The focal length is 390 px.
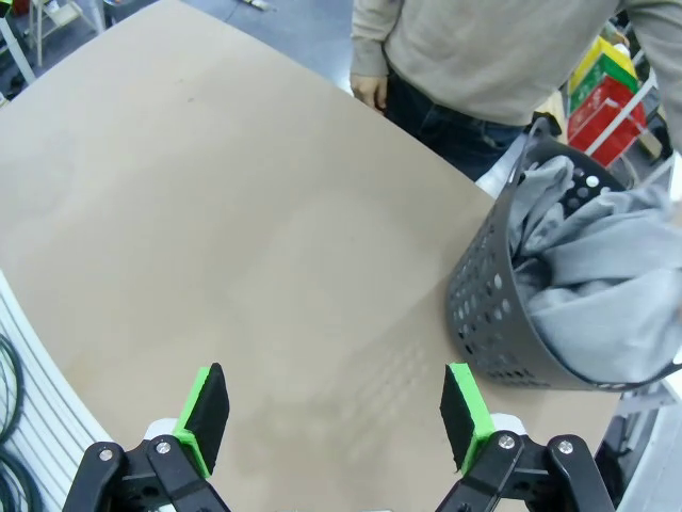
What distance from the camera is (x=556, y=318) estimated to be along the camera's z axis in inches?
12.13

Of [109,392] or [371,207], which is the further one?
[371,207]

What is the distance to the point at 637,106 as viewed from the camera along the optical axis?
1.506 m

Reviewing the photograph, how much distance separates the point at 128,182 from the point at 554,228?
545 mm

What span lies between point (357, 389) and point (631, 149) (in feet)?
9.233

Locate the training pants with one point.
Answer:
(597, 257)

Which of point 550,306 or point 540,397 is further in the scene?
point 540,397

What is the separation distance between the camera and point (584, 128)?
5.609 feet

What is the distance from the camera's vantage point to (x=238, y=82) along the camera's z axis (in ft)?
1.891

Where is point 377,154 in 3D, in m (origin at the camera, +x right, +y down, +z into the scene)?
(0.053, -0.165, 0.548)

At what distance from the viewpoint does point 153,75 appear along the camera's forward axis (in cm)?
57.0

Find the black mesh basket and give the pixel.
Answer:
(485, 309)

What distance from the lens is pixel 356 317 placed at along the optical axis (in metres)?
0.454

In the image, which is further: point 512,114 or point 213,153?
point 512,114

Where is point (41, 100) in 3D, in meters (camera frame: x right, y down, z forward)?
(-0.579, -0.320, 0.533)

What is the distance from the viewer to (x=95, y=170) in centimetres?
48.9

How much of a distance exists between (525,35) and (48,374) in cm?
89.5

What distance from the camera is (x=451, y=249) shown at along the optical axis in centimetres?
50.4

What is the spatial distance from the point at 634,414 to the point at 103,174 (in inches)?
83.95
